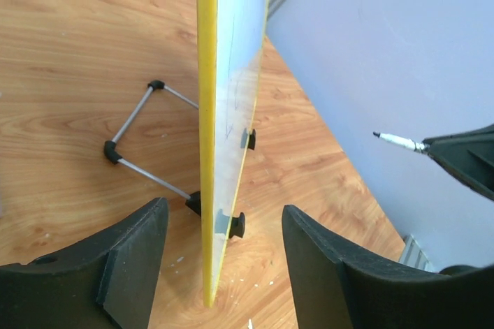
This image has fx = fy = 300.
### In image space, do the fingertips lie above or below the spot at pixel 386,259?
Above

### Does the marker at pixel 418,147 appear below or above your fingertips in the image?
Above

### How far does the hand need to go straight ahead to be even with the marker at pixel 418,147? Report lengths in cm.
13.1 cm

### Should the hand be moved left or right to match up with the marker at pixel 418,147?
Right

